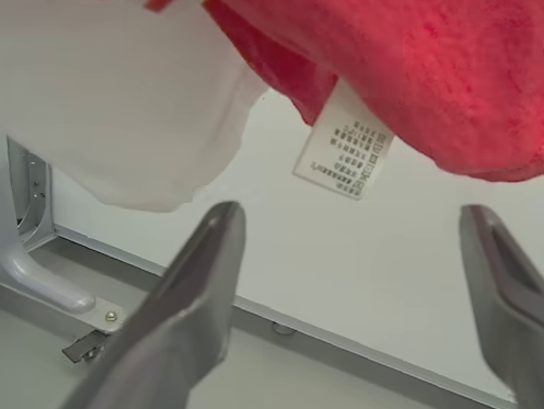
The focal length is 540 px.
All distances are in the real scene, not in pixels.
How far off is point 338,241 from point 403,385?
269mm

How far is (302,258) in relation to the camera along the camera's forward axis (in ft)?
2.433

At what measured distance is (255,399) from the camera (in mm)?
756

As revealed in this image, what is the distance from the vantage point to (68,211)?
88.5 cm

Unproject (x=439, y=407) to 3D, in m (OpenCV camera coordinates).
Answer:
(0.245, 0.296, 0.777)

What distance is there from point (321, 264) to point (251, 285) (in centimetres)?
11.7

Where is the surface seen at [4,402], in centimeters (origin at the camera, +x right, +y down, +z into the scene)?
(-33.0, 24.6, 71.4)

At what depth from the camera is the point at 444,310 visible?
68.3 centimetres

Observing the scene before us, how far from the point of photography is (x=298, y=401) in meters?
0.763

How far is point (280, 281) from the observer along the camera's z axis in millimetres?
772

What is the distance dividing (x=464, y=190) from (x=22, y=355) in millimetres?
628

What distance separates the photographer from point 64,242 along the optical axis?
99.2 cm

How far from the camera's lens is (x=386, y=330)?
0.731 meters

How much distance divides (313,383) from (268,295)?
0.144m

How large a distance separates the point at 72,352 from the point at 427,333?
462 millimetres

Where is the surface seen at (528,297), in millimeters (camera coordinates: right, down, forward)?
(39, 14, 79)

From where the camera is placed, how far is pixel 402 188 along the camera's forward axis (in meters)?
0.639

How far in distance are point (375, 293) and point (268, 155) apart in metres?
0.232
